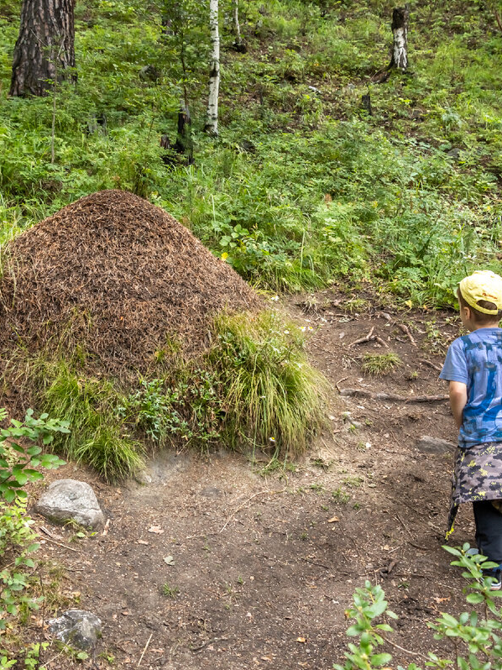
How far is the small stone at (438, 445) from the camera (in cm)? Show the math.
Edge pixels: (416, 442), (455, 448)
Physical span ≈ 30.5 cm
Span in pixels = √((455 - 416)² + (448 - 442)²) = 39 px
Focal length ≈ 610 px
Distance from the camera = focal length × physical span / span in pixels = 610 × 30.5 / 39 = 477.1 cm
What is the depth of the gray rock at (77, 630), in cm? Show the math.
Edge pixels: (48, 629), (101, 629)
Physical span ≈ 25.0 cm
Span in pixels = 101 - 48 = 53 px
Distance from the camera = focal length × physical span / span in pixels = 610 × 25.0 / 53 = 287.7 cm
